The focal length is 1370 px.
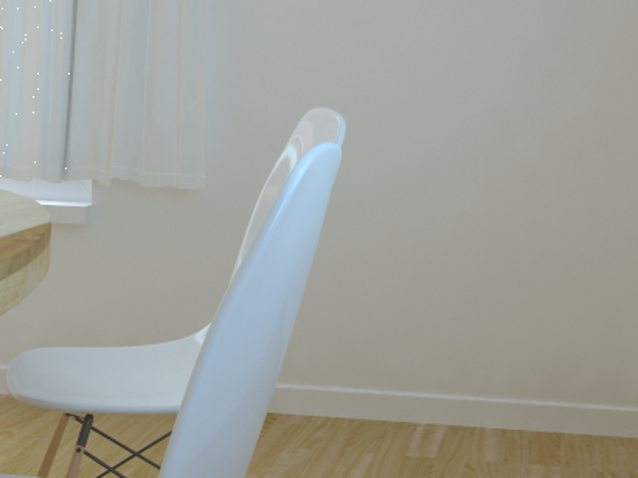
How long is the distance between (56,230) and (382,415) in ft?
3.41

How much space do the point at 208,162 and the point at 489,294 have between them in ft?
2.78

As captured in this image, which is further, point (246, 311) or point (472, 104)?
point (472, 104)

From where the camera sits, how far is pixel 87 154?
3.76m

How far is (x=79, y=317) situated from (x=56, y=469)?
691 millimetres

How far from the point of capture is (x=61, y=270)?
12.8ft

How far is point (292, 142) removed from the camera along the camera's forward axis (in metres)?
2.36

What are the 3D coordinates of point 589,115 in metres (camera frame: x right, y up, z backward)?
(0.72, 0.33, -3.60)

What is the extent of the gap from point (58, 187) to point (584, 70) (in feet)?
4.96

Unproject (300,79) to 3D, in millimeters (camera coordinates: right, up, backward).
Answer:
(-51, 432, -3719)

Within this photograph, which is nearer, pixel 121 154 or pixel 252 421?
pixel 252 421

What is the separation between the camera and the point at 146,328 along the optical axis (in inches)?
153

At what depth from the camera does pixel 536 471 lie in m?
3.37

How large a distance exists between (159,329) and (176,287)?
127 mm

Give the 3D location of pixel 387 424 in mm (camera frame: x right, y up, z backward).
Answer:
(186, -495, -3752)

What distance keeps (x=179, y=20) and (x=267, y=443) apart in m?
1.14

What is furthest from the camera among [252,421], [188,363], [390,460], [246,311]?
[390,460]

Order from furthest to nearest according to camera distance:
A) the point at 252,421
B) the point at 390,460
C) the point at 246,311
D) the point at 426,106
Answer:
the point at 426,106, the point at 390,460, the point at 252,421, the point at 246,311

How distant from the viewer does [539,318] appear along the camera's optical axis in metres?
3.69

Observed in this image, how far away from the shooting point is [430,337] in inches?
147

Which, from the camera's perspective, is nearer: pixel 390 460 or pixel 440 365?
pixel 390 460

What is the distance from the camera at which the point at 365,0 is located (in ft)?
12.0

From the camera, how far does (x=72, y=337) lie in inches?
155
